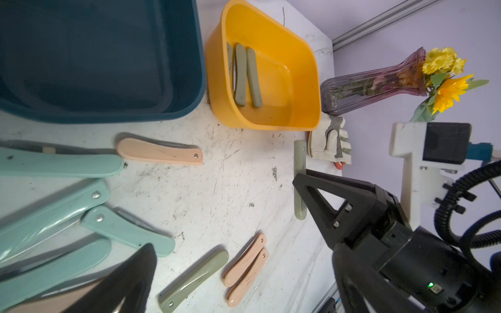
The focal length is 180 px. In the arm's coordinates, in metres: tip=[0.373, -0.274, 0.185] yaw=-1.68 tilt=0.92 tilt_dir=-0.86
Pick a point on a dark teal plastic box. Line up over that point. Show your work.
Dark teal plastic box: at (103, 61)
Going straight down, the gripper lands at: (158, 215)
Gap right in the picture: about -0.068 m
Gap up in the picture: about 0.153 m
Picture right, in the arm's axes = (cos(yaw), sin(yaw)) = (cos(-1.68), sin(-1.68)) = (-0.109, -0.994)
Picture up, in the arm's axes = (-sin(yaw), cos(yaw)) = (0.994, -0.109)
Move = gap right * picture right + gap up * picture up = -0.068 * (-0.109, -0.994) + 0.153 * (0.994, -0.109) = (0.159, 0.051) m
Goal = tip + move = (0.373, -0.274) + (0.159, 0.051) = (0.532, -0.223) m
Distance to move = sqrt(0.159^2 + 0.051^2) = 0.167 m
Lined up to begin with (within 0.02 m)? 0.167 >= 0.02, so no
